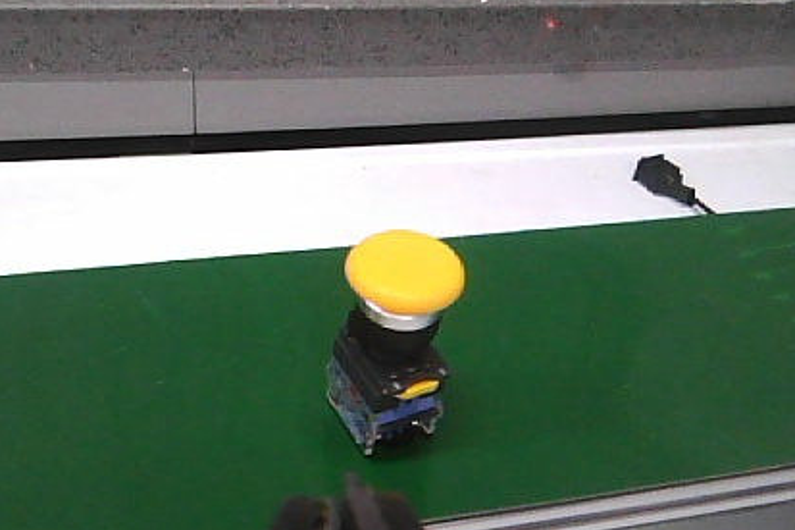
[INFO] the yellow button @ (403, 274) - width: 4 centimetres
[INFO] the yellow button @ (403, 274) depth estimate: 29 centimetres
